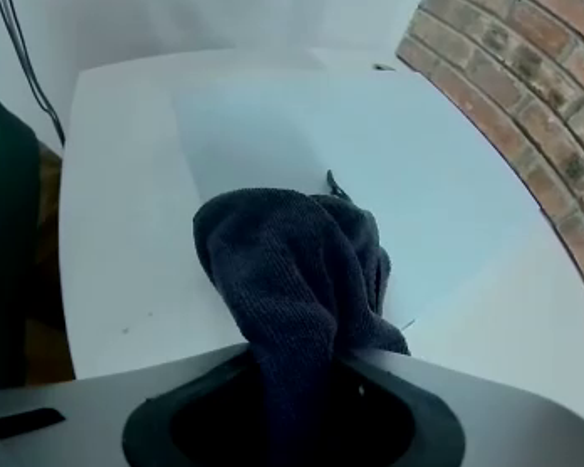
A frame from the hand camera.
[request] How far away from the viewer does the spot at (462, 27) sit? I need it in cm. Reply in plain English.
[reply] 32.8 cm or so.
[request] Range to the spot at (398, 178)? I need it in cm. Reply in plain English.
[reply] Roughly 27.3 cm.
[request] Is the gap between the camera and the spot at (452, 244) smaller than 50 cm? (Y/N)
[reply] Y
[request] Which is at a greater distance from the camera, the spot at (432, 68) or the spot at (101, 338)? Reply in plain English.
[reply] The spot at (432, 68).
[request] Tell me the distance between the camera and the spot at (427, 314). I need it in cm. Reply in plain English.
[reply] It's about 20.3 cm away.
